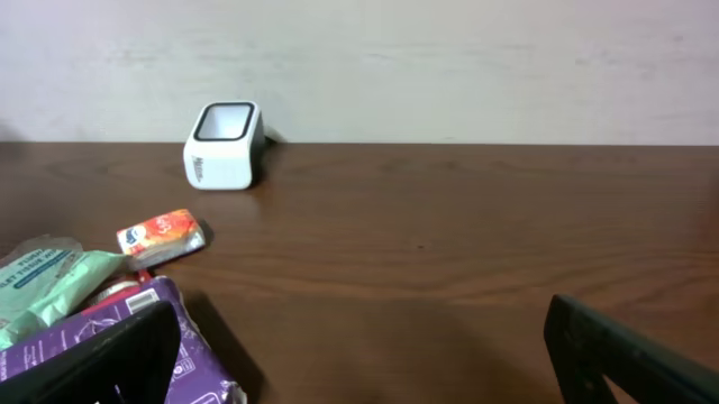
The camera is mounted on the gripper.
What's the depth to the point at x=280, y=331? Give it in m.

0.289 m

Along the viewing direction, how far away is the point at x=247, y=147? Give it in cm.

46.0 cm

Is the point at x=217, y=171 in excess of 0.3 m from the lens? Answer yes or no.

yes

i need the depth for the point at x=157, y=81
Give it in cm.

58.4 cm

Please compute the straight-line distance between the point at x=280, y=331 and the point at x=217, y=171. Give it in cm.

25.6 cm

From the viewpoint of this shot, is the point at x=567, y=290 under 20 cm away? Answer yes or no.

no

